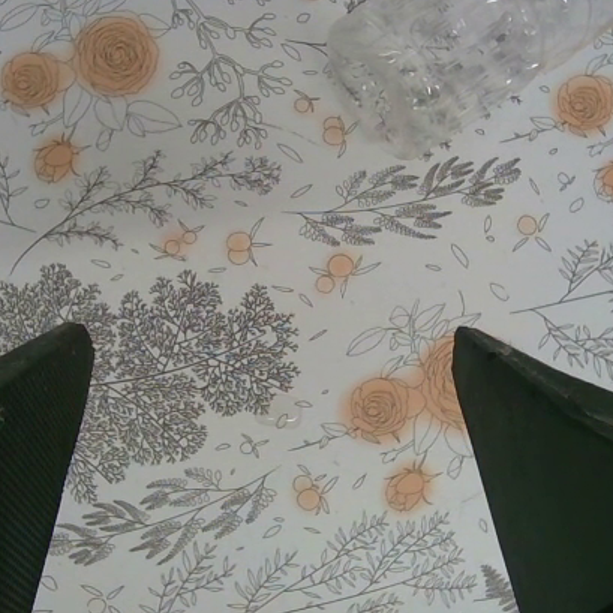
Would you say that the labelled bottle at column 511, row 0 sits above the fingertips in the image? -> yes
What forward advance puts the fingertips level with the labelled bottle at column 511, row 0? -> about 0.195 metres
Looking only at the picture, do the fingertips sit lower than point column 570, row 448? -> no
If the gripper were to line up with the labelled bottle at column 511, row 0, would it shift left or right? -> right
